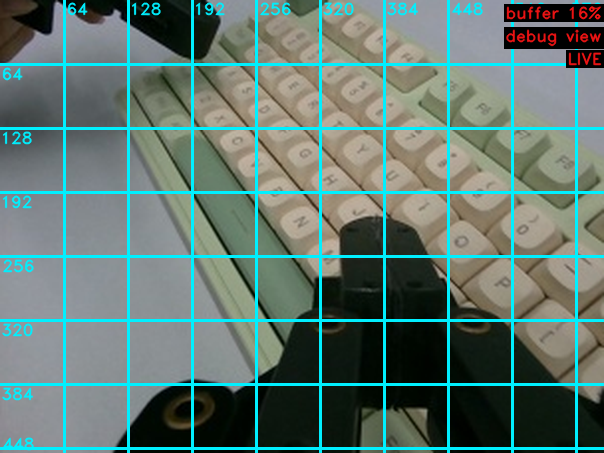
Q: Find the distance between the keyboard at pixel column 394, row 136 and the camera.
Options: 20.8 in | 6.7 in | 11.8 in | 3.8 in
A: 6.7 in
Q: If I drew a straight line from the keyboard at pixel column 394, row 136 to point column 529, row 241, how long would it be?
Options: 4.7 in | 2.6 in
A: 2.6 in
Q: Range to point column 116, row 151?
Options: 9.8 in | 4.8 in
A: 9.8 in
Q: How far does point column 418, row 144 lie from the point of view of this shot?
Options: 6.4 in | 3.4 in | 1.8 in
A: 6.4 in
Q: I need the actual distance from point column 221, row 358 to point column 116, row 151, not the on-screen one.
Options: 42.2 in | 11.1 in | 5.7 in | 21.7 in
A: 5.7 in
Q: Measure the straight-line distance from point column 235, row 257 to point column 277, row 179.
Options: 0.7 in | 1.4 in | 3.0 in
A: 1.4 in
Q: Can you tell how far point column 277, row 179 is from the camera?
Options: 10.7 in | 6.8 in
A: 6.8 in
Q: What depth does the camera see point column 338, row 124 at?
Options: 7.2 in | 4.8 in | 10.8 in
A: 7.2 in
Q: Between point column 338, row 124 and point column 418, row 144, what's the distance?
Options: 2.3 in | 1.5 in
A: 1.5 in
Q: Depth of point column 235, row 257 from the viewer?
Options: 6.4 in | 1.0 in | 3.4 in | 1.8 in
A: 6.4 in
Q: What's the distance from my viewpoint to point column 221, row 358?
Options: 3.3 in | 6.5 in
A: 6.5 in
